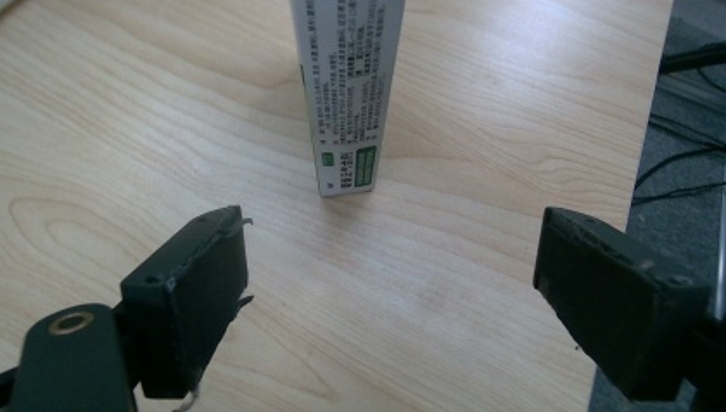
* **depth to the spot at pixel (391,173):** 20 centimetres
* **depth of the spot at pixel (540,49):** 24 centimetres
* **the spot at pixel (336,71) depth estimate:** 11 centimetres
